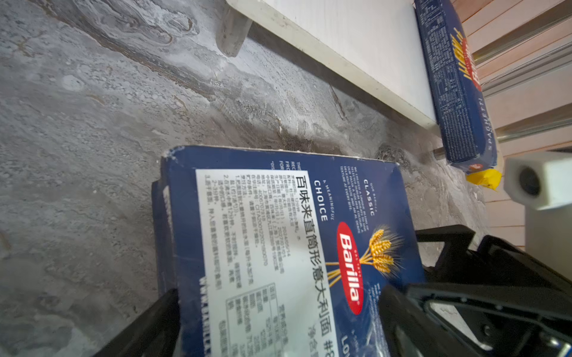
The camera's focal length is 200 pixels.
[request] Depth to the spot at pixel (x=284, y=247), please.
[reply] ~9.6 cm
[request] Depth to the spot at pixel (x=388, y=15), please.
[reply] ~25.0 cm
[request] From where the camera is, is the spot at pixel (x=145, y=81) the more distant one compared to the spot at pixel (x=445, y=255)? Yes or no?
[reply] no
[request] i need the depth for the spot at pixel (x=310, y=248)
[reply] ~10.4 cm
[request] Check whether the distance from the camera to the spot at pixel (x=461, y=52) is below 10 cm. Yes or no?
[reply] no
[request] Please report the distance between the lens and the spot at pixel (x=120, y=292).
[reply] ~12.0 cm
